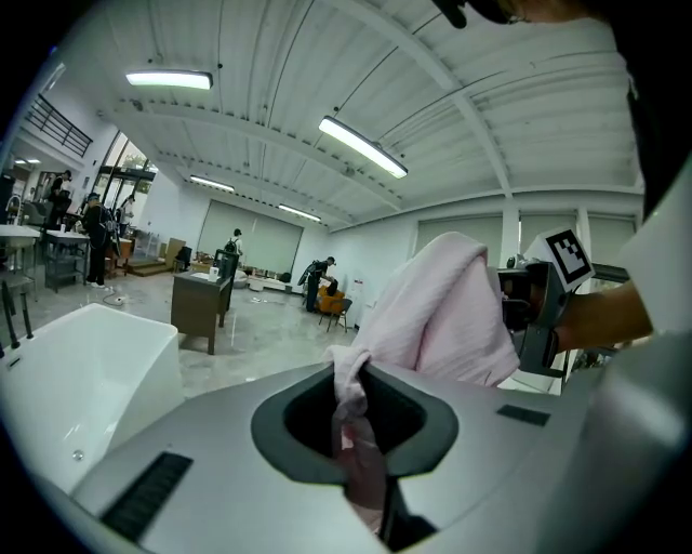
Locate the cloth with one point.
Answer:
[434,315]

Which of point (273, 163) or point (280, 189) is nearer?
point (273, 163)

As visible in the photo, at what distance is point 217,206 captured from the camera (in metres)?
3.919

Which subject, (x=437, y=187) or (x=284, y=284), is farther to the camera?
(x=284, y=284)

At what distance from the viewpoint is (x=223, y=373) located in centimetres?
115.0

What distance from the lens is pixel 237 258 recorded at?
2442 mm

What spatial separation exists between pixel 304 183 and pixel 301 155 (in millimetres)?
1306

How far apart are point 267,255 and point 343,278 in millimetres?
2482

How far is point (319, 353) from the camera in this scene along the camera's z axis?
7.083 feet

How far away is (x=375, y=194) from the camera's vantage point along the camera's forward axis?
2.723 meters

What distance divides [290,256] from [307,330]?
296.7 centimetres

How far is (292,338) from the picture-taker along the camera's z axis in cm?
236.6

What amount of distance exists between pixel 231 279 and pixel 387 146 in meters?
3.102

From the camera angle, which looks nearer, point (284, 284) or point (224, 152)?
point (224, 152)

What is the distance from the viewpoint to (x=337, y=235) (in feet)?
17.616

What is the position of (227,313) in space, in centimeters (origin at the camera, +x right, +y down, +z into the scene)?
(-211.0, 57.8, 242.0)

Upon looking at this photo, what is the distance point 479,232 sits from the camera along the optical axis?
6.837 feet

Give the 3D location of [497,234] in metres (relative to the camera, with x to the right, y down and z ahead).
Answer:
(2.117, -0.654, 1.846)
